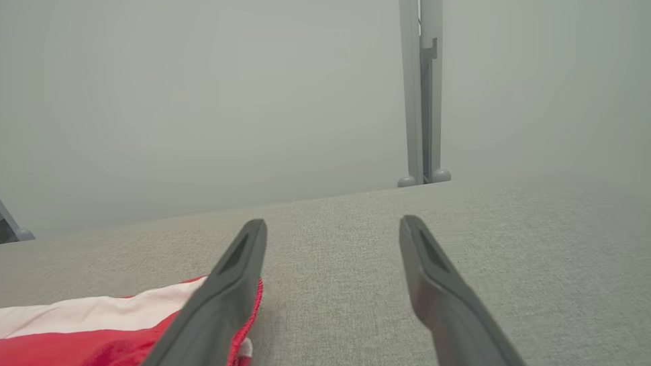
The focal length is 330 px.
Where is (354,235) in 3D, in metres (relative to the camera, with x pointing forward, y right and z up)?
(0.339, 0.029, -0.053)

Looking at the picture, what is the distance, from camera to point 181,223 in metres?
0.43

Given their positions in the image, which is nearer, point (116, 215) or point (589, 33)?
point (589, 33)

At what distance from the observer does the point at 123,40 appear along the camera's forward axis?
0.56 meters

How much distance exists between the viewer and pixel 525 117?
635 millimetres

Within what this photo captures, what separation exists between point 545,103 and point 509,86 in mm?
81

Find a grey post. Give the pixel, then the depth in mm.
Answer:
[413, 64], 596 mm

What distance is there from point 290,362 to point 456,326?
0.607 ft

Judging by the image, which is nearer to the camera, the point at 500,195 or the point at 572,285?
the point at 572,285

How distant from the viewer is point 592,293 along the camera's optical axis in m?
0.24

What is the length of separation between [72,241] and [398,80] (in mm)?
576

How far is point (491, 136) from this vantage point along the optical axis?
657 mm

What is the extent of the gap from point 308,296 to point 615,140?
723 millimetres

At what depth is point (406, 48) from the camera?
0.58 metres

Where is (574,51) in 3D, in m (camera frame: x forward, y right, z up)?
(0.570, 0.449, 0.237)

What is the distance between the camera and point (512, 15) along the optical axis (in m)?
0.56

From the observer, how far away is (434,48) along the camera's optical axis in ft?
1.93

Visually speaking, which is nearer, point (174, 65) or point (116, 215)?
point (174, 65)
